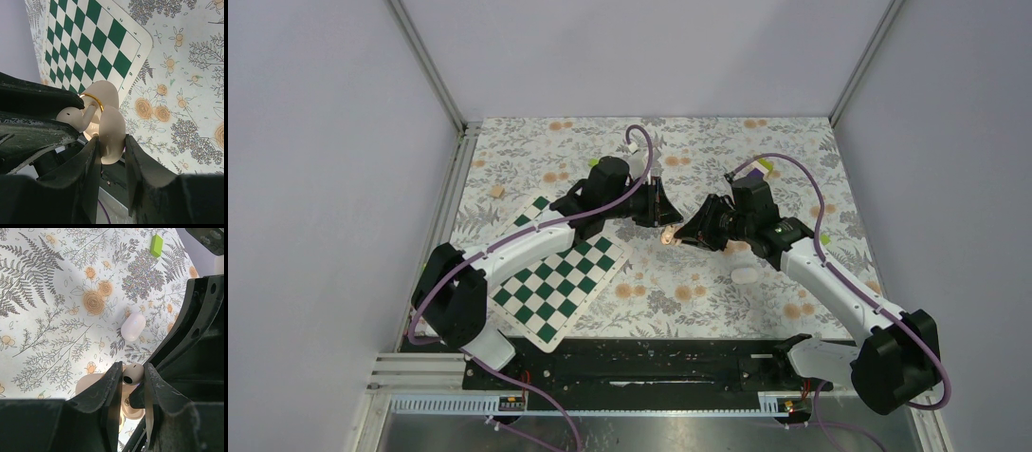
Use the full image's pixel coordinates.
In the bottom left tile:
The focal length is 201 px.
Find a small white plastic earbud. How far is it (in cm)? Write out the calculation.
Location: (133, 374)
Edge pixels: (133, 363), (133, 384)
Apparent size = 384 - 363 = 21 px
Real size ~ 1.5 cm
Distance = focal length * real size / apparent size = 201 * 1.5 / 21 = 14.4 cm
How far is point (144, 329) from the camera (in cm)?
44.0
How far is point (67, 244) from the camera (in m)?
0.345
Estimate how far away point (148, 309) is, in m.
0.455
